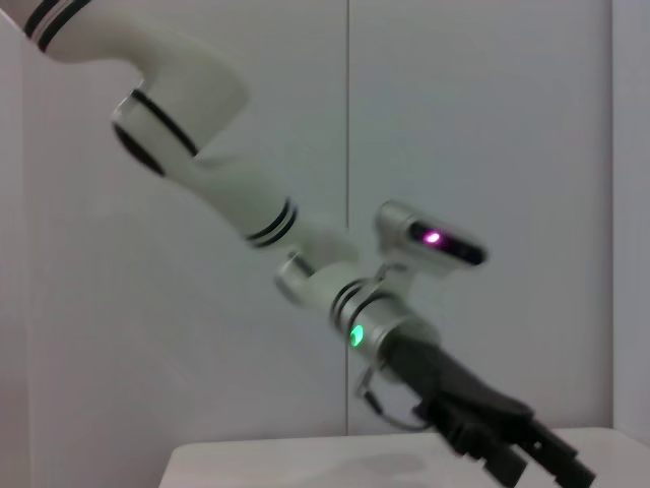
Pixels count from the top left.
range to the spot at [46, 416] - 28.1 inches.
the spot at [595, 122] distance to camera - 31.3 inches.
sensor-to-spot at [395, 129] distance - 29.5 inches.
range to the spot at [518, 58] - 30.2 inches.
